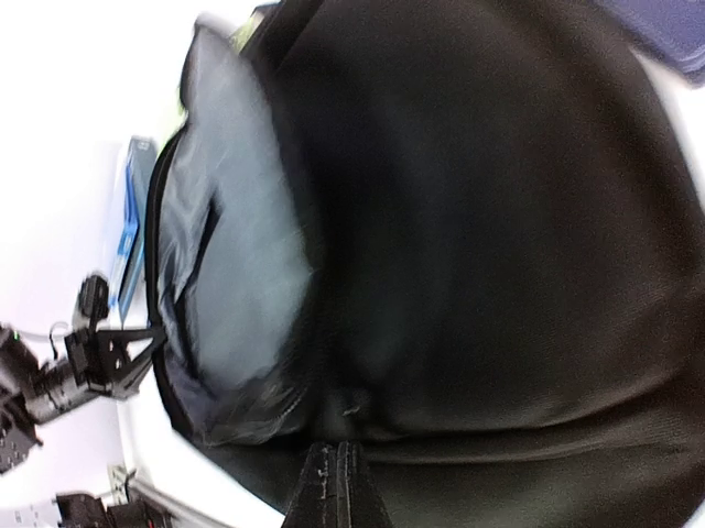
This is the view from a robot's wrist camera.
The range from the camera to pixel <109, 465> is 59 centimeters.
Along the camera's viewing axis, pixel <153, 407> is 47 centimeters out.
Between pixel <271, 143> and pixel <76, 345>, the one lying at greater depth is pixel <76, 345>.
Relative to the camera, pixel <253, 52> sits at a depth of 21 centimeters.
